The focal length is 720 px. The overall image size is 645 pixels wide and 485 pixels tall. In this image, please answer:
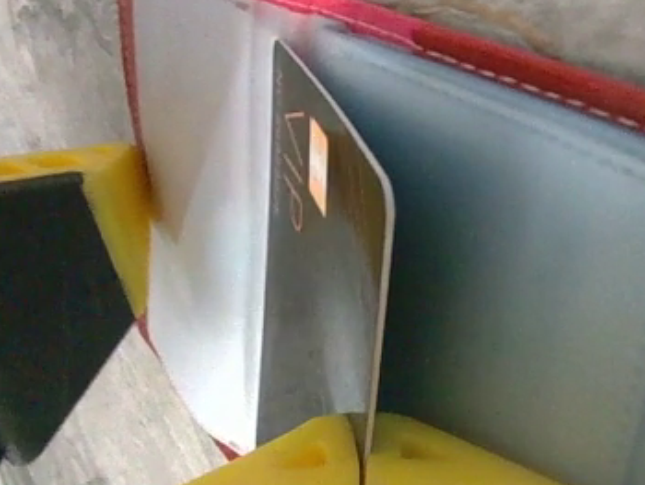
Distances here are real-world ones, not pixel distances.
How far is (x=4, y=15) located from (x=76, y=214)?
20.9 cm

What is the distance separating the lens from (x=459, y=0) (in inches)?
3.31

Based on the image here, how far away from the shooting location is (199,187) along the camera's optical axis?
0.153 m

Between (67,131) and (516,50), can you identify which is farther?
(67,131)

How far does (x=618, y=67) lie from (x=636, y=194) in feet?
0.042

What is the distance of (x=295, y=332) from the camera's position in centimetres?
12.4

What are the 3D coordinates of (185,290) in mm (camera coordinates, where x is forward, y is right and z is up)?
(171, -32, -11)

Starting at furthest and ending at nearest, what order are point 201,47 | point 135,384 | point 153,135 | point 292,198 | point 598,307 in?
point 135,384
point 153,135
point 201,47
point 292,198
point 598,307

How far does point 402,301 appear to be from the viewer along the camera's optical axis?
0.325 feet

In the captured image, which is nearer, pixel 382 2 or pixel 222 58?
pixel 382 2

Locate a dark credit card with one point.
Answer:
(325, 273)

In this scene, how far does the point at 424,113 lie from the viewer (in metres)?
0.089

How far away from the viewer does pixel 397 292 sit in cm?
10.0

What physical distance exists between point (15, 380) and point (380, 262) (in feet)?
0.293

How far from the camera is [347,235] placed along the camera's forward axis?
0.313 ft

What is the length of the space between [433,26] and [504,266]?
3.0cm

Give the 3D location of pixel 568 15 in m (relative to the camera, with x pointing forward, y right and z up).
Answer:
(0.072, 0.026, 0.023)

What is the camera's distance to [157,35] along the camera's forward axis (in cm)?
15.7
